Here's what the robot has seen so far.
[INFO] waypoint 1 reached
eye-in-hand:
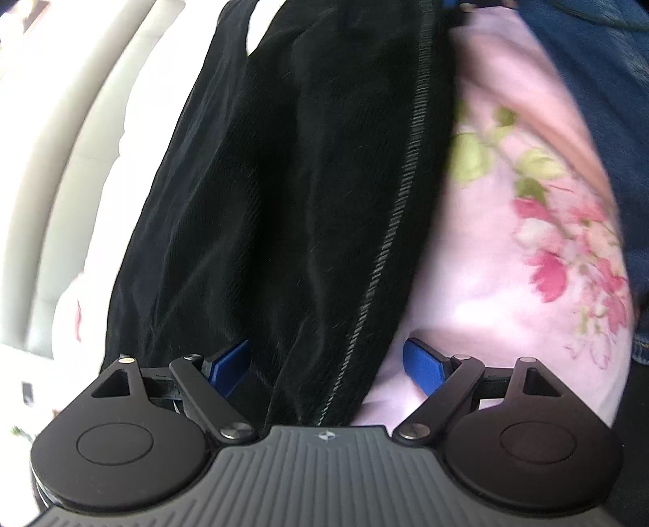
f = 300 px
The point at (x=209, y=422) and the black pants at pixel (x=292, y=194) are 191 mm apart.
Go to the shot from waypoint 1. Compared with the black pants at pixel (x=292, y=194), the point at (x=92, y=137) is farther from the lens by 650 mm.
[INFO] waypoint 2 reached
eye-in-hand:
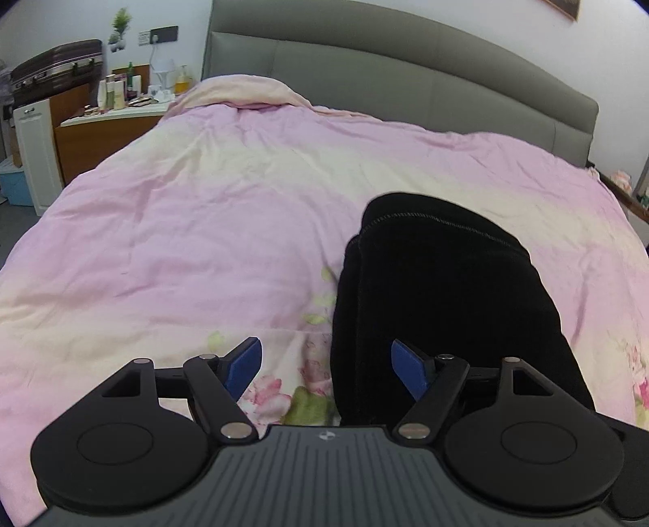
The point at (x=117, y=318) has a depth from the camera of 243 mm.
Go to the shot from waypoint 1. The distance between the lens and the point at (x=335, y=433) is 61 mm.
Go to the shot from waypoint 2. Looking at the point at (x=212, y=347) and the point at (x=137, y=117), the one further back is the point at (x=137, y=117).
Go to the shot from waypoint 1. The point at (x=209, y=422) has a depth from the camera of 63 mm.
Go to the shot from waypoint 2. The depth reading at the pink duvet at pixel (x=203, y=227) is 369 mm.
